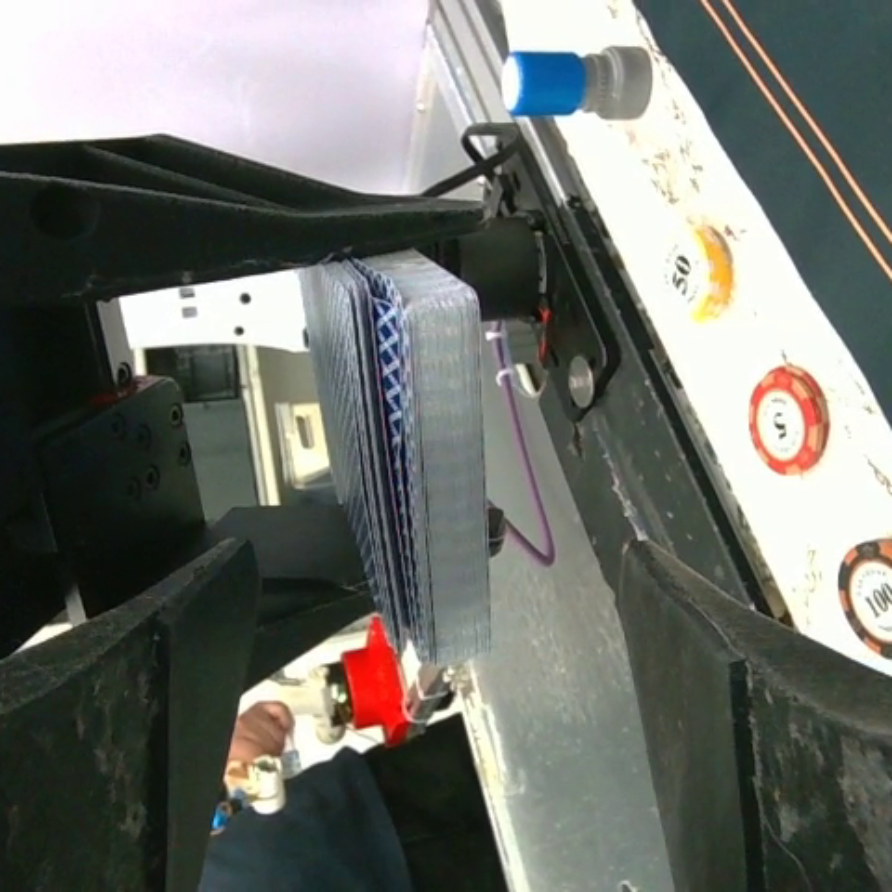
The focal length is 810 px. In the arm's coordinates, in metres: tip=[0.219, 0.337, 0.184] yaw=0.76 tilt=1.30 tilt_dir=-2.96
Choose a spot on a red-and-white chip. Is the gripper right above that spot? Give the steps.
Red-and-white chip: at (787, 398)
Going straight down, the gripper lands at: (443, 552)
Gap right in the image ~ -0.110 m (measured in the arm's xy plane; from this camera angle, the point appears right of the landing spot)
Gap up in the image ~ -0.013 m (measured in the arm's xy plane; from this camera angle, the point appears above the landing spot)
Image right, in the arm's axes = (cos(yaw), sin(yaw)) = (cos(0.76), sin(0.76)) = (0.725, 0.689)
Image up, in the arm's axes = (-sin(yaw), cos(yaw)) = (-0.689, 0.725)
Move = gap right * image right + gap up * image up = -0.110 * (0.725, 0.689) + (-0.013) * (-0.689, 0.725) = (-0.071, -0.085) m
New position = tip + move = (0.219, 0.337) + (-0.071, -0.085) = (0.148, 0.252) m
Length of the move = sqrt((-0.071)**2 + (-0.085)**2) = 0.111 m
Lined up (within 0.02 m)? 0.111 >= 0.02, so no
